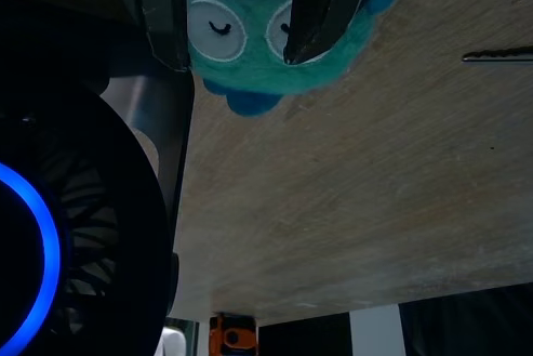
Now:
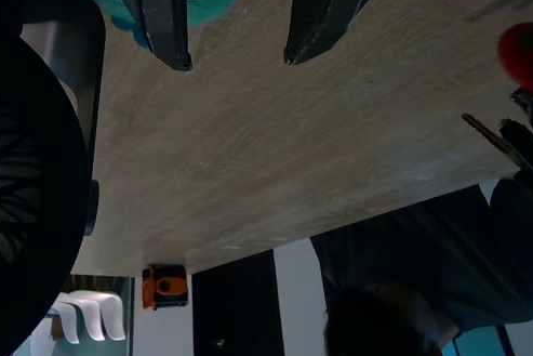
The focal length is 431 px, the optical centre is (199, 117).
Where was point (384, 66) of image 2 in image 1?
[511, 132]
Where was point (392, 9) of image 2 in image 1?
[531, 69]
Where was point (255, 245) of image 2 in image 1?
[334, 305]
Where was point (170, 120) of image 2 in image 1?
[253, 176]
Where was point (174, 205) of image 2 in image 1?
[249, 258]
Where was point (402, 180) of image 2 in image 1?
[520, 255]
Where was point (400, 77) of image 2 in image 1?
[531, 144]
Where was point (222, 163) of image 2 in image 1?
[305, 222]
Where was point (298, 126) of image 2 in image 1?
[397, 190]
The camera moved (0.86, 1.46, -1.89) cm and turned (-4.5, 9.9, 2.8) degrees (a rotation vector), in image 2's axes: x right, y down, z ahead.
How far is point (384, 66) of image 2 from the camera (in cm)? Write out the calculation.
In image 1: (511, 132)
Lens distortion: too large to triangulate
Estimated depth ≈ 27.8 cm
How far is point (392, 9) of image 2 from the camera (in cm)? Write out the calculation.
In image 1: (531, 69)
Lens distortion: too large to triangulate
Estimated depth ≈ 23.1 cm
